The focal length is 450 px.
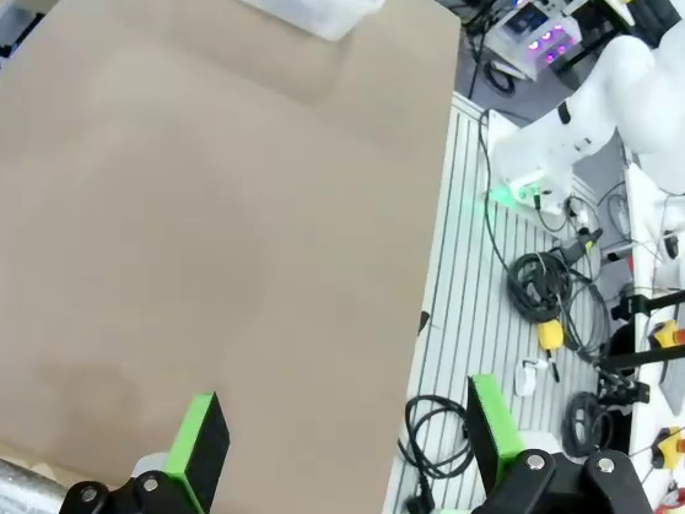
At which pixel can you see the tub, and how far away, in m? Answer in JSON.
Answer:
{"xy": [313, 11], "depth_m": 0.547}

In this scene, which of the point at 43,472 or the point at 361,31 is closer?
the point at 43,472

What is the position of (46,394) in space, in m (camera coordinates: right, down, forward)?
(-0.271, 0.124, 0.331)

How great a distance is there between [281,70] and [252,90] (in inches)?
2.28

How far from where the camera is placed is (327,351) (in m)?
0.47

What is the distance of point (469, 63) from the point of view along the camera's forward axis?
2.25m

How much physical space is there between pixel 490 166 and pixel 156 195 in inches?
27.23

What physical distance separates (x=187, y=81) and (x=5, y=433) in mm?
432

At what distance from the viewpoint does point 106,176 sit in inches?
16.31

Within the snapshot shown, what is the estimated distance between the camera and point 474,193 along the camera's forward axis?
2.790ft

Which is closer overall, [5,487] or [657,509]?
[5,487]

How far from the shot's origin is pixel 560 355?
834mm

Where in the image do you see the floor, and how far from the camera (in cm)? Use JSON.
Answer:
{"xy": [535, 97], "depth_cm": 250.5}

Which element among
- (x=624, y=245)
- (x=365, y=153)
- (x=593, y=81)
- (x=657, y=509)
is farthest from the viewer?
(x=624, y=245)

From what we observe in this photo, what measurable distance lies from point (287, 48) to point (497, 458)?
0.59 meters

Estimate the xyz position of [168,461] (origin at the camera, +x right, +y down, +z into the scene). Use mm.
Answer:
(-49, 58, 111)

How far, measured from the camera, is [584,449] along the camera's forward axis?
0.77 meters

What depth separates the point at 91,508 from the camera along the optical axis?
8.7cm

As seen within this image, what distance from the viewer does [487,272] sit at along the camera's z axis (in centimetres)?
80.6
